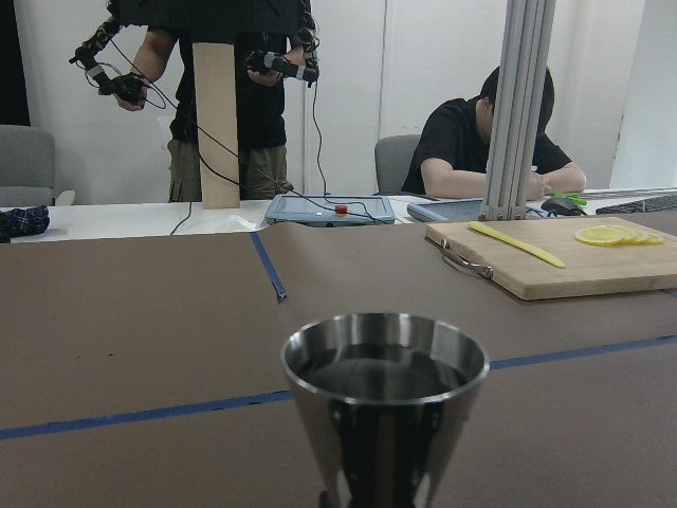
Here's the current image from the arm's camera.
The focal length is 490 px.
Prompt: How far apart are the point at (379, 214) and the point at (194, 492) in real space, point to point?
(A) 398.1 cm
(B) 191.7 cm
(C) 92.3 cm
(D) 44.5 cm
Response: (C) 92.3 cm

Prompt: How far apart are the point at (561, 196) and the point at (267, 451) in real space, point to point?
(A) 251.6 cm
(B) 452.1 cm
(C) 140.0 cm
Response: (C) 140.0 cm

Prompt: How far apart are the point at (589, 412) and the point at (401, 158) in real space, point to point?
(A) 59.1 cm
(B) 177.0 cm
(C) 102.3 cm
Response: (B) 177.0 cm

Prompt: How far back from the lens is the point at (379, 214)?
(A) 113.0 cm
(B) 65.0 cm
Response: (A) 113.0 cm

